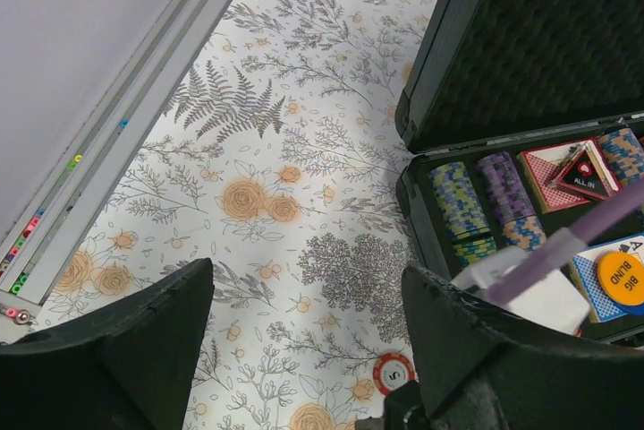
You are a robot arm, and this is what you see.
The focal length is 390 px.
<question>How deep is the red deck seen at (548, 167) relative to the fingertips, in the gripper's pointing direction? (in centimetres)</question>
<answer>20.5 cm</answer>
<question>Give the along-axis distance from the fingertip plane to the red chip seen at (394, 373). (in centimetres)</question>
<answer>3.8 cm</answer>
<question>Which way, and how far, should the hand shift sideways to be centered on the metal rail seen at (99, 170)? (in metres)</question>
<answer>Left: 0.217 m</answer>
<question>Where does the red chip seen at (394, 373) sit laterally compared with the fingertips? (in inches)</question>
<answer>Right: 3.1 in</answer>
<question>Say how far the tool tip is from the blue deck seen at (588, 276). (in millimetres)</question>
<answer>325 mm</answer>
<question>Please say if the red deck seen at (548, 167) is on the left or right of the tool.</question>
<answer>Right</answer>
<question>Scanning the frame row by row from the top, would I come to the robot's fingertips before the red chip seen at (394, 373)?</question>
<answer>Yes</answer>
